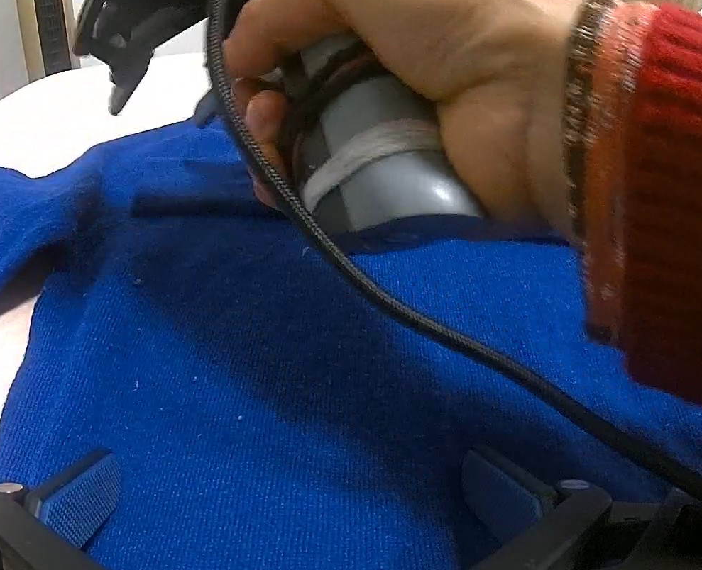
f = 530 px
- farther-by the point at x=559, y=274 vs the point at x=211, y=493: 9.9 cm
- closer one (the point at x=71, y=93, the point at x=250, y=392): the point at x=250, y=392
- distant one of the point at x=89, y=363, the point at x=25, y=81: the point at x=25, y=81
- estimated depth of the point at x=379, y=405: 16.1 cm
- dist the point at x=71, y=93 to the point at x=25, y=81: 100.0 cm
